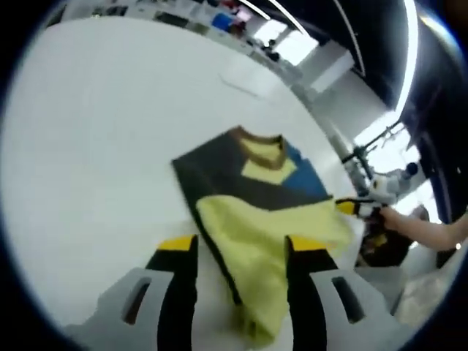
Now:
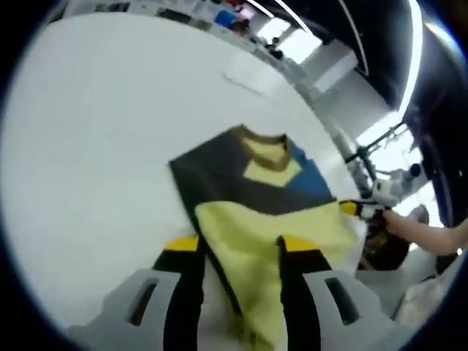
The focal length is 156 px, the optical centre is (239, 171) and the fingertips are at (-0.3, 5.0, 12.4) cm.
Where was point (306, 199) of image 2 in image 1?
[302, 196]
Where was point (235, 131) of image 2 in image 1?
[233, 133]
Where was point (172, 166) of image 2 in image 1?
[174, 165]
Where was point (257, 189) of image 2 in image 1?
[254, 186]
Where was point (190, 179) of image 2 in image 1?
[191, 177]
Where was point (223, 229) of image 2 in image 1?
[224, 221]
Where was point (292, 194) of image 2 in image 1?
[289, 191]
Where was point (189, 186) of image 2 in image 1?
[190, 183]
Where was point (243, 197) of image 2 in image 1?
[242, 194]
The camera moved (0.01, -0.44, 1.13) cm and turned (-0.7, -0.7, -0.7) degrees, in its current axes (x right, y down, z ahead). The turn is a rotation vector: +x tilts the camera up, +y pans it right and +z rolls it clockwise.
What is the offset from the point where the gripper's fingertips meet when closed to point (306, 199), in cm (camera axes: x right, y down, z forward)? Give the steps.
Same point in image 1: (302, 196)
Lens distortion: small
With the camera's turn undone = (302, 196) rotated by (0.7, 0.7, 0.7) degrees = (304, 195)
Disparity in y = 195 - 199 = -4 px, too small to triangulate
Estimated depth ≈ 24.4 cm
Right of the camera ≈ 11.2 cm
Down from the camera ≈ 4.7 cm
From the fingertips = (right, down, depth) - fingertips = (11.2, 4.7, 24.4) - (-0.3, 5.0, 12.4) = (11.5, -0.3, 12.0) cm
Would closing now pinch that exact spot? no
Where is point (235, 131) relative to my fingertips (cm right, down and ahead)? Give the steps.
Same point in image 1: (233, 133)
Lens distortion: small
With the camera's turn undone = (233, 133) rotated by (0.7, 0.7, 0.7) degrees = (235, 131)
Disparity in x = 235 - 235 = 0 px, too small to triangulate
Estimated depth ≈ 20.6 cm
Right of the camera = (x - centre x) × depth / focal length = (235 - 239) × 20.6 / 156 = -0.5 cm
Down from the camera = (y - centre y) × depth / focal length = (131 - 171) × 20.6 / 156 = -5.3 cm
From the fingertips = (right, down, depth) - fingertips = (-0.5, -5.3, 20.6) - (-0.3, 5.0, 12.4) = (-0.2, -10.3, 8.2) cm
Would closing now pinch that exact spot? no
